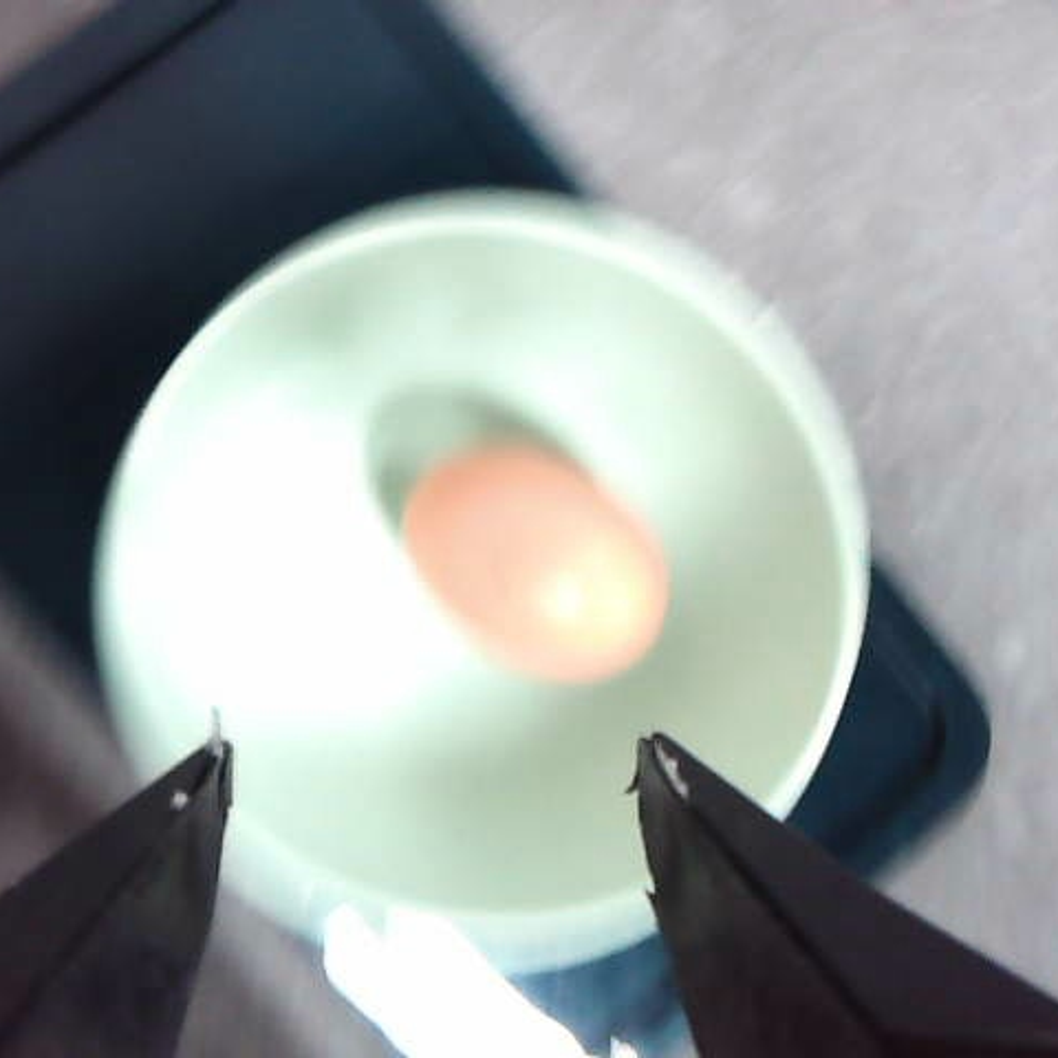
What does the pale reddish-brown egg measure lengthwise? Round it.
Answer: 6 centimeters
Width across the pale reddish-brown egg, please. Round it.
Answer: 4 centimeters
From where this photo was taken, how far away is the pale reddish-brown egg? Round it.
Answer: 21 centimeters
